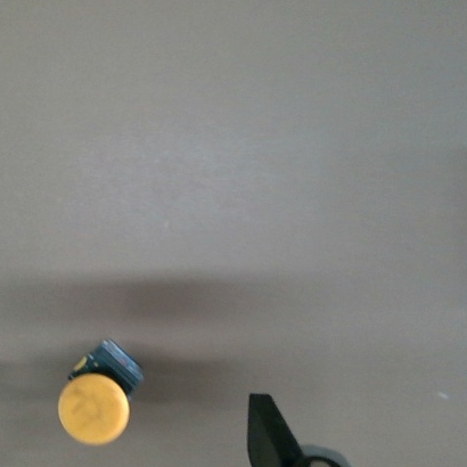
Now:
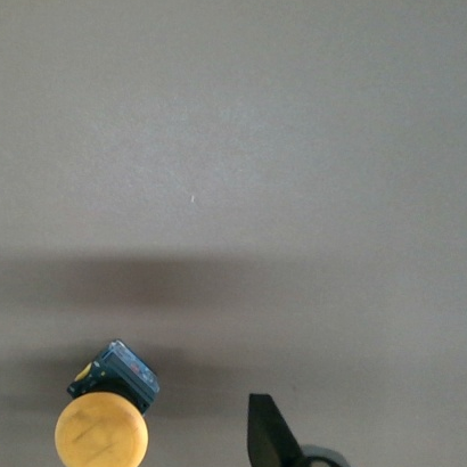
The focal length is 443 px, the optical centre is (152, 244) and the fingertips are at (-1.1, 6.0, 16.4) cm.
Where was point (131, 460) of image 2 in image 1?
[116, 424]
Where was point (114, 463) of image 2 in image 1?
[103, 426]
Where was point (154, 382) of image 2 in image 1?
[138, 372]
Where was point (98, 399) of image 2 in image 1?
[90, 379]
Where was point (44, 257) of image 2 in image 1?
[49, 275]
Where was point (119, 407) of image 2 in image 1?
[106, 385]
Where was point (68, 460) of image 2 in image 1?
[68, 426]
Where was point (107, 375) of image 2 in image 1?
[99, 366]
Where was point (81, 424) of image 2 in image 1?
[77, 398]
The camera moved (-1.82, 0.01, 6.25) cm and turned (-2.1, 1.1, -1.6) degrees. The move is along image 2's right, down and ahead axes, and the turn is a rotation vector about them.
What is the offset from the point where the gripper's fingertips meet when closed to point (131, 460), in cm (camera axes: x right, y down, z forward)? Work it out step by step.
Match in image 1: (116, 424)
Lens distortion: small
Without the rotation = (116, 424) rotated by (2.1, -1.1, 1.6) degrees = (103, 404)
Shift in y = 404 - 460 = -56 px
Pixels from centre = 404 - 244 = 160 px
Depth = (focal length × move down - pixels from centre × move ahead) / shift = (443 × 0.01 - 160 × 6.25) / (-56) = (4.43 - 1000) / (-56) = -995.57 / (-56) = 17.8 cm
Right of the camera = (x - centre x) × depth / focal length = (131 - 152) × 17.8 / 443 = -0.8 cm
Down from the camera = (y - centre y) × depth / focal length = (460 - 244) × 17.8 / 443 = 8.7 cm
From the fingertips = (right, down, depth) - fingertips = (-0.8, 8.7, 17.8) - (-1.1, 6.0, 16.4) = (0.3, 2.7, 1.4) cm
Between the fingers? no
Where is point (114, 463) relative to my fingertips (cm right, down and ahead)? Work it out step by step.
Match in image 1: (103, 426)
Lens distortion: small
Without the rotation = (103, 426) rotated by (2.1, -1.1, 1.6) degrees = (90, 406)
Shift in y = 406 - 463 = -57 px
Pixels from centre = 406 - 244 = 162 px
Depth = (focal length × move down - pixels from centre × move ahead) / shift = (443 × 0.01 - 162 × 6.25) / (-57) = (4.43 - 1012.5) / (-57) = -1008.07 / (-57) = 17.7 cm
Right of the camera = (x - centre x) × depth / focal length = (114 - 152) × 17.7 / 443 = -1.5 cm
Down from the camera = (y - centre y) × depth / focal length = (463 - 244) × 17.7 / 443 = 8.8 cm
From the fingertips = (right, down, depth) - fingertips = (-1.5, 8.8, 17.7) - (-1.1, 6.0, 16.4) = (-0.4, 2.8, 1.3) cm
Between the fingers? no
